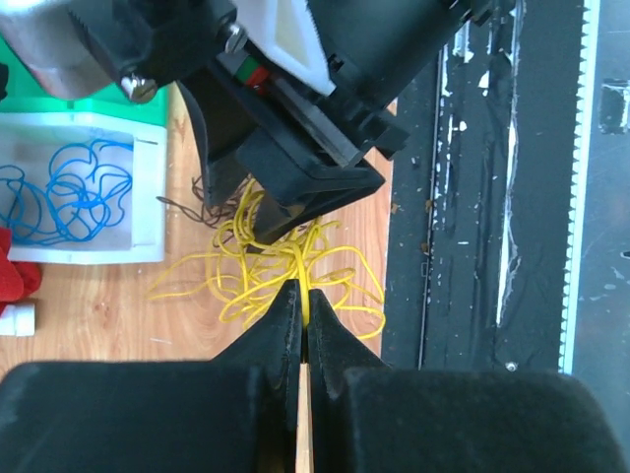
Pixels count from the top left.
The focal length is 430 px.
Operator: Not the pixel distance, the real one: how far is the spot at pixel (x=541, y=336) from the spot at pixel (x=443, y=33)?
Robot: 0.329 m
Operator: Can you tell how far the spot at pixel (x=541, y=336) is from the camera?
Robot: 0.376 m
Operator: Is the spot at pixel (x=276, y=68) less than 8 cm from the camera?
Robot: Nope
